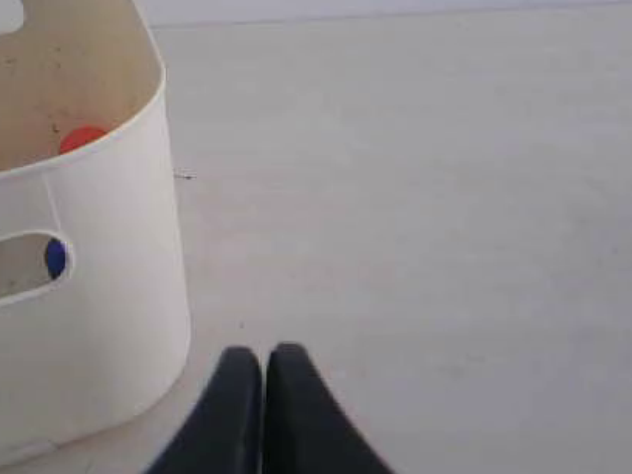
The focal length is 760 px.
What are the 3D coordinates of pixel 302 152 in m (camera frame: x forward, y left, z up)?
(0.485, 0.008, 0.054)

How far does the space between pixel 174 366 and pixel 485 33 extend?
0.39 m

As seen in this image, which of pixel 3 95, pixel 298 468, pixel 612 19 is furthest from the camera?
pixel 612 19

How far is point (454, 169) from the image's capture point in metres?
0.46

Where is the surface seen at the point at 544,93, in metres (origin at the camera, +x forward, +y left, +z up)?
(0.525, -0.154, 0.097)

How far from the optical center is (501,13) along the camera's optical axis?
2.074 feet

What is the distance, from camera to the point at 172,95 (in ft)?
1.82

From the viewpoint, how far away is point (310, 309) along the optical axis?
376 mm

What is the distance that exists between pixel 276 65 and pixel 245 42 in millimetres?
55

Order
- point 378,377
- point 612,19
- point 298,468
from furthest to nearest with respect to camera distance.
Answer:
point 612,19 → point 378,377 → point 298,468

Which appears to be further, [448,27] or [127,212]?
[448,27]

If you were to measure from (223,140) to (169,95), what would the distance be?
0.08 meters

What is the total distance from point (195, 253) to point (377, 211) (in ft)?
0.34

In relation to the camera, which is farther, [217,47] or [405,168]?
[217,47]

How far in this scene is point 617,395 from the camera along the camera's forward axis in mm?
329

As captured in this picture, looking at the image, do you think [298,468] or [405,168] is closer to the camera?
[298,468]

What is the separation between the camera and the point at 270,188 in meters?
0.46

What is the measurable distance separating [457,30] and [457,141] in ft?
0.55

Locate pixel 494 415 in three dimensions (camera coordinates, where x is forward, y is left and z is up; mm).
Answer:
(324, -73, -73)

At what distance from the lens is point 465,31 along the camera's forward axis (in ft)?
1.99

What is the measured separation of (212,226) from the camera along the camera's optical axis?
430mm

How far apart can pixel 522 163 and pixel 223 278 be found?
195 millimetres

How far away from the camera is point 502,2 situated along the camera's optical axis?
638 millimetres
